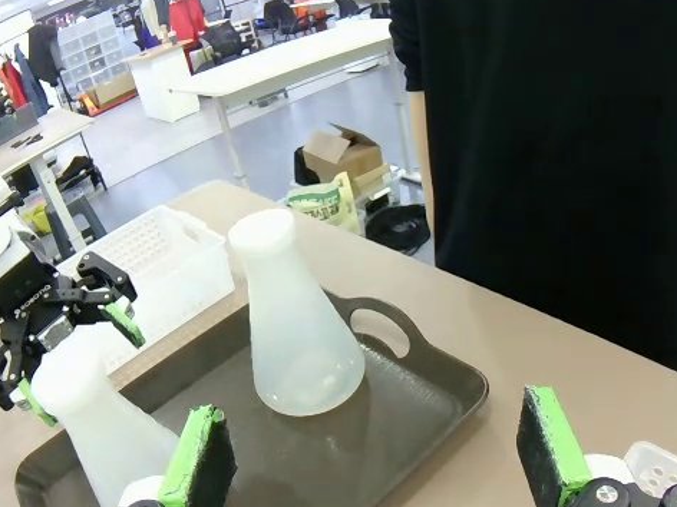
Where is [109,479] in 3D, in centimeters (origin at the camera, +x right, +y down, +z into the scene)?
(-17.2, 16.4, 33.6)

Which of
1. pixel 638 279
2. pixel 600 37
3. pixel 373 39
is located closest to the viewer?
pixel 600 37

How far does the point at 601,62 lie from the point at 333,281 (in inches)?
14.96

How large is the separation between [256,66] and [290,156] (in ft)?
4.613

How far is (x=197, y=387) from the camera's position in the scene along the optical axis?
502mm

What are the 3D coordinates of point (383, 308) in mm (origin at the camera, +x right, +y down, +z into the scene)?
(43, 52, 489)

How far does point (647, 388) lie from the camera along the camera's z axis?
37.8cm

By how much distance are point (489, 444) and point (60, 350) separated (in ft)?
1.103

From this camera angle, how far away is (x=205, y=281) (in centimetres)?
60.4

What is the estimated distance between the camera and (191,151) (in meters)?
4.149

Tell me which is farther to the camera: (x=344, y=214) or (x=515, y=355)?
(x=344, y=214)

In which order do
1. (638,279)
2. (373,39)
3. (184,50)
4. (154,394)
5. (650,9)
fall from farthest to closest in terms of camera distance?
(184,50) → (373,39) → (154,394) → (638,279) → (650,9)

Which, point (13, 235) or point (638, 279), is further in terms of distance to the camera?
point (638, 279)

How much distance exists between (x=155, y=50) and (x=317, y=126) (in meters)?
2.303

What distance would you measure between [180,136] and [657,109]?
4.651 m

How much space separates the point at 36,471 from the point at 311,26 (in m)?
6.322

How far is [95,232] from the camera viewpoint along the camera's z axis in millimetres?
2652

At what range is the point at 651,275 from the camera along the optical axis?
43.6 centimetres

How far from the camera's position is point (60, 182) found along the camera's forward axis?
3.799 m

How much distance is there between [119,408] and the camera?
336 mm

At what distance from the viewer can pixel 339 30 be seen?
251.8 cm

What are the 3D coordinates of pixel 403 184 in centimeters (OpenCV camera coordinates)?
(34.5, -37.3, 275.5)
